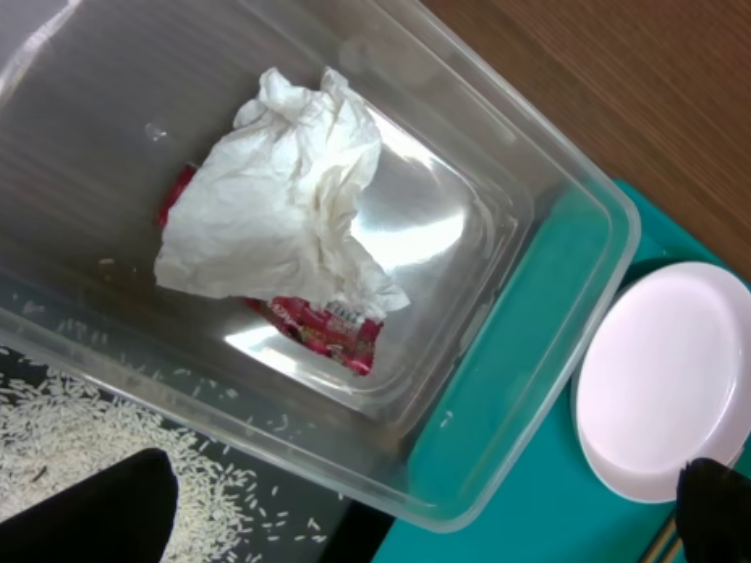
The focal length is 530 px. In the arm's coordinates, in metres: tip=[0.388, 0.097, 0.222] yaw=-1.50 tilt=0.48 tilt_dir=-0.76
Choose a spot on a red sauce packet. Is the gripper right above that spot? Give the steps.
Red sauce packet: pixel (332, 330)
Going straight down, the gripper lands at: (299, 311)
Error right in the image ≈ 0.017 m
Error up in the image ≈ -0.012 m
Image right, in the arm's axes = (cos(yaw), sin(yaw)) = (cos(-1.50), sin(-1.50)) = (0.071, -0.997)
Image up, in the arm's axes = (-sin(yaw), cos(yaw)) = (0.997, 0.071)
Move = error right × image right + error up × image up = 0.017 × (0.071, -0.997) + (-0.012) × (0.997, 0.071) = (-0.011, -0.018) m
New position = tip + move = (0.388, 0.097) + (-0.011, -0.018) = (0.377, 0.079) m
Distance to move = √((-0.011)² + (-0.018)²) = 0.021 m
Lined up (within 0.02 m)? 0.021 ≥ 0.02, so no
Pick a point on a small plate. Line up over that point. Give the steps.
Small plate: pixel (670, 380)
Going straight down, the gripper lands at: (299, 311)
Error right in the image ≈ 0.291 m
Error up in the image ≈ -0.081 m
Image right, in the arm's axes = (cos(yaw), sin(yaw)) = (cos(-1.50), sin(-1.50)) = (0.071, -0.997)
Image up, in the arm's axes = (-sin(yaw), cos(yaw)) = (0.997, 0.071)
Move = error right × image right + error up × image up = 0.291 × (0.071, -0.997) + (-0.081) × (0.997, 0.071) = (-0.060, -0.296) m
New position = tip + move = (0.388, 0.097) + (-0.060, -0.296) = (0.328, -0.199) m
Distance to move = √((-0.060)² + (-0.296)²) = 0.302 m
Already lined up (within 0.02 m)? 0.302 ≥ 0.02, so no
